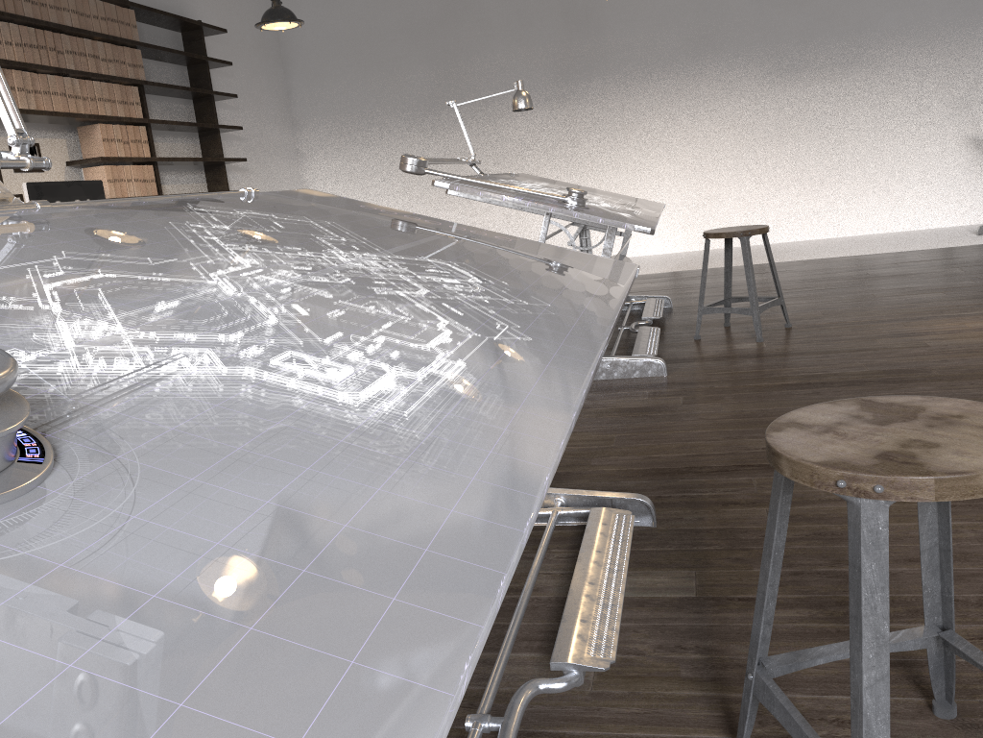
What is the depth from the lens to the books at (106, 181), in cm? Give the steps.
Edge pixels: (83, 178), (114, 178)
True size parallel to the image plane ≈ 20.9 cm
Apparent size = 114 − 83 = 31 px
Focal length ≈ 850 px
Depth = focal length × true size ÷ apparent size = 850 × 20.9 ÷ 31 = 573.1 cm
